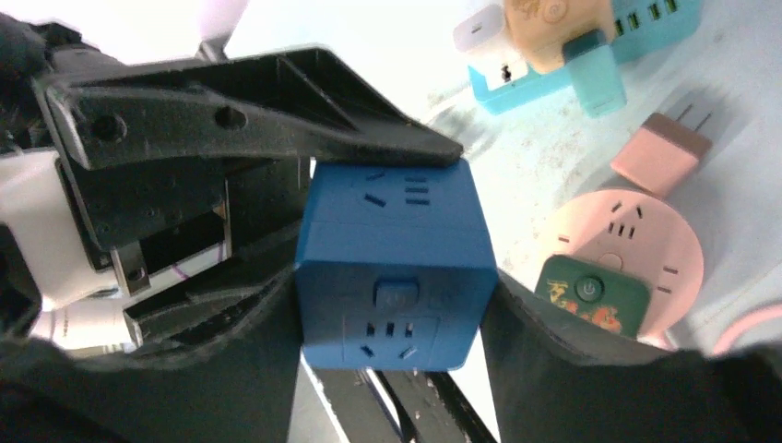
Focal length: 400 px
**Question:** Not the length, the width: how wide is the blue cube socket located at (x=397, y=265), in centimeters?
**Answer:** 5.5cm

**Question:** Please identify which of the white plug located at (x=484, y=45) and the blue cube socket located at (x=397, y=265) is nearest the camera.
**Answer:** the blue cube socket

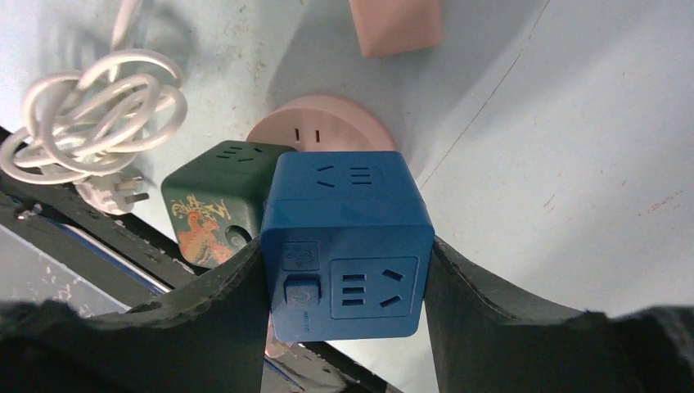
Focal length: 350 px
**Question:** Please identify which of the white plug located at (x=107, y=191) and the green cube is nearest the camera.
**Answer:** the green cube

